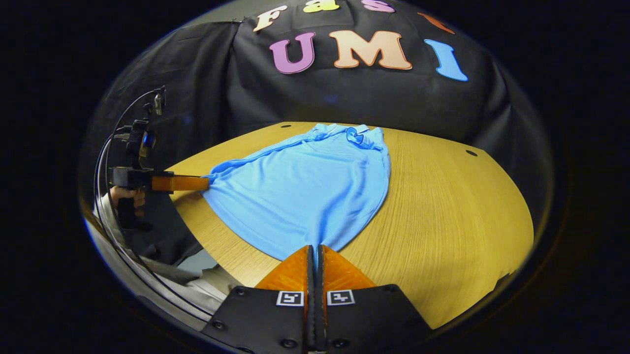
- how far away is pixel [393, 194] from the camera in this shot
Use millimeters. A rough figure will do.
- approximately 223 millimeters
- Which one's nearer, pixel [190, 146] or pixel [399, 193]?
- pixel [399, 193]
- Tell me which of the shirt @ [310, 192] and pixel [359, 216] is more distant from the lens.
- the shirt @ [310, 192]
- Depth-wise, which is further back, pixel [281, 123] or pixel [312, 144]?
- pixel [281, 123]
- need distance pixel [393, 194] to the shirt @ [310, 192]
Use millimeters. A rough figure will do.
- approximately 130 millimeters
- What's the range from the camera to pixel [327, 259] in millimeters? A rough figure will do.
- approximately 114 millimeters
